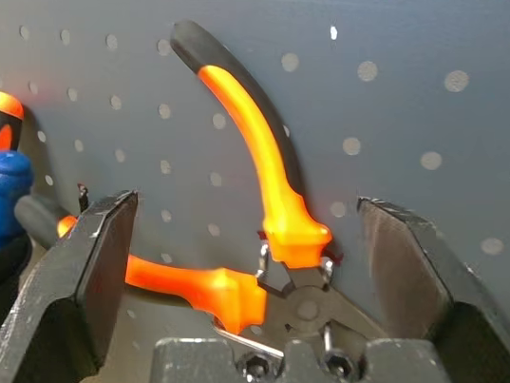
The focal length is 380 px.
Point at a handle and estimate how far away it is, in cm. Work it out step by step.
Pixel: (297, 239)
Endpoints: (199, 26), (314, 266)
Span in pixels = sqrt((314 - 199)^2 + (266 - 26)^2) = 266 px
True span ≈ 9.5 cm
Distance from the camera = focal length * true span / span in pixels = 380 * 9.5 / 266 = 13.6 cm
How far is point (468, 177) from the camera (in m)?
0.115
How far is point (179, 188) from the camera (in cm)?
16.9
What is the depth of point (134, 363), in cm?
24.3
